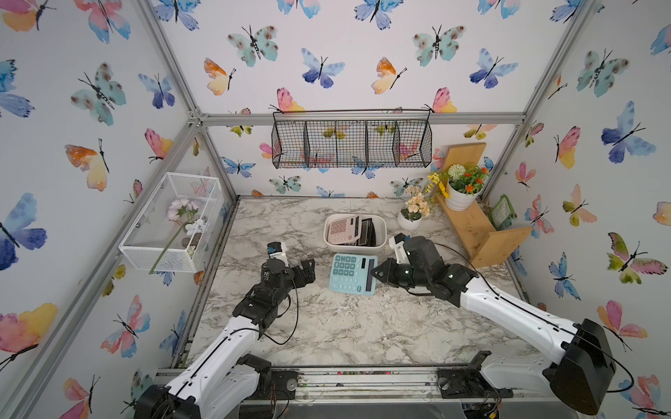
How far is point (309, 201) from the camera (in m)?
1.23
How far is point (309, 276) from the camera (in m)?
0.75
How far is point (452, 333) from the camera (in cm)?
84.9
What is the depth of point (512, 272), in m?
1.02
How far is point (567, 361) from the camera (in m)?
0.40
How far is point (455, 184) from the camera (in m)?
1.02
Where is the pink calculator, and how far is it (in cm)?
(345, 229), 104.2 cm
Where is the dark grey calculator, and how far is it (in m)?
(368, 235), 1.013 m
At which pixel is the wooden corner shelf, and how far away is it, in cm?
(475, 230), 102.7 cm
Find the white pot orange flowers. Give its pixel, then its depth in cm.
(463, 184), 100.5 cm
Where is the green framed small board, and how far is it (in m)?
(503, 210), 1.129 m
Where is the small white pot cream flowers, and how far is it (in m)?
(411, 216), 1.090 m
